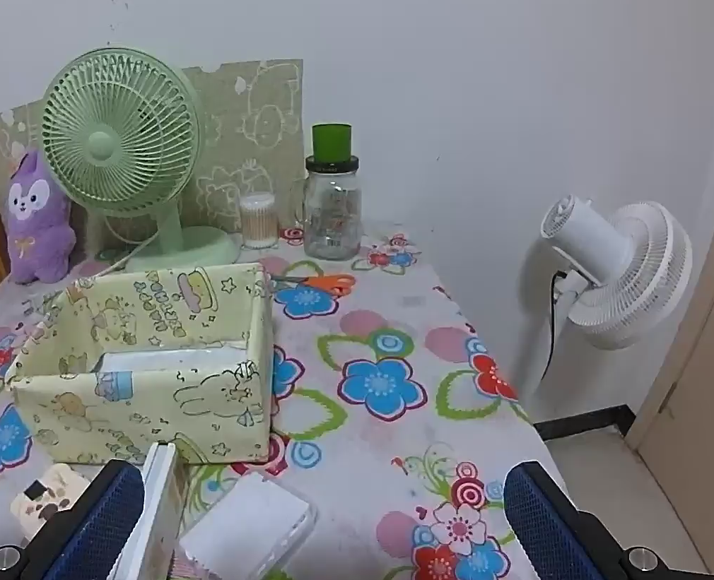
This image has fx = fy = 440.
How far would I have to move to get from pixel (559, 143) to pixel (611, 441) in a straight line, in m? Answer: 1.029 meters
What margin of depth does pixel (557, 180) have over pixel (620, 242), in m? Answer: 0.134 meters
What distance separates pixel (210, 273) from pixel (297, 335), in m? Answer: 0.119 meters
Estimate, in the real 3D scene, the distance from pixel (557, 180) to pixel (620, 242). I need it in m. Answer: 0.195 meters
Please report the distance between the lens and pixel (611, 441). I need it in m. Answer: 1.228 meters
How far is pixel (210, 273) from where the picture was taken, in m? Answer: 0.386 meters
